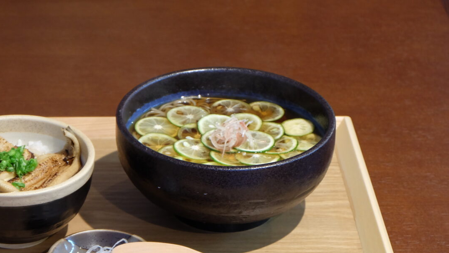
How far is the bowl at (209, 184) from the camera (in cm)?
120.4
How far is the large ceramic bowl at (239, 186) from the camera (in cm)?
120.4
